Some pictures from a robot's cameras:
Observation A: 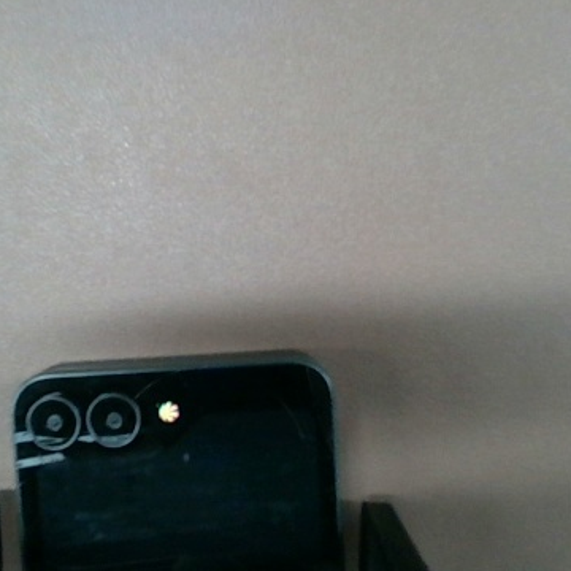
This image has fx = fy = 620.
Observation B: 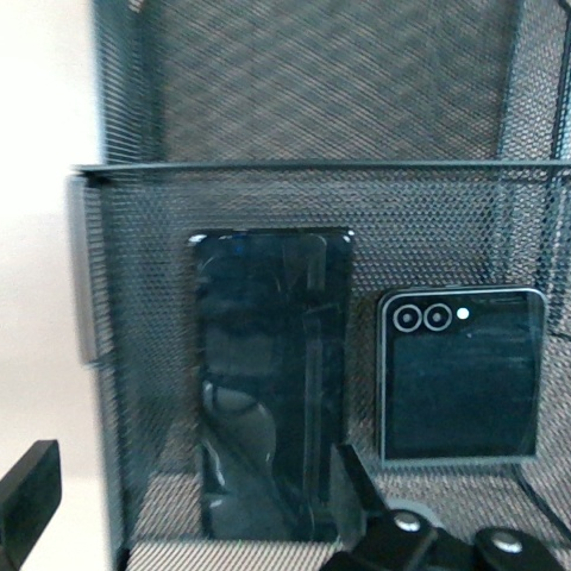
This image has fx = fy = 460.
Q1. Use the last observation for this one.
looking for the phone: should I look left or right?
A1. right

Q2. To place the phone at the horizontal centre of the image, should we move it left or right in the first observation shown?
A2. right

